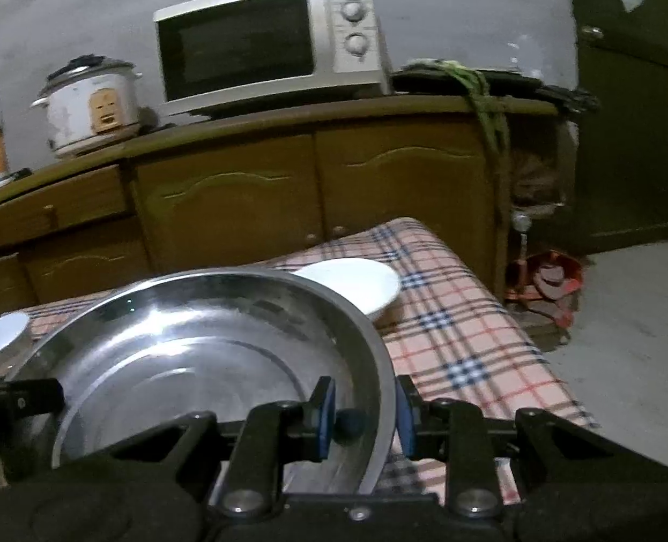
Taking depth into account, the checked tablecloth @ x=465, y=337 and the point at x=366, y=218 are 42 cm apart.
As the crow flies, the white bowl @ x=358, y=280 to the large steel plate @ x=186, y=342 is 34 cm.
Of the pair the checked tablecloth @ x=465, y=337 and the point at x=366, y=218, the one farther out is the point at x=366, y=218.
Measured from the camera, the large steel plate @ x=186, y=342 is 21 cm away.
The point at x=430, y=11 has a depth from the camera of 103 cm.
Of the white bowl @ x=358, y=280 and the point at x=160, y=145, the lower depth value goes to the white bowl @ x=358, y=280.
The point at x=252, y=90 lies at a distance from the point at x=430, y=11 of about 70 cm.
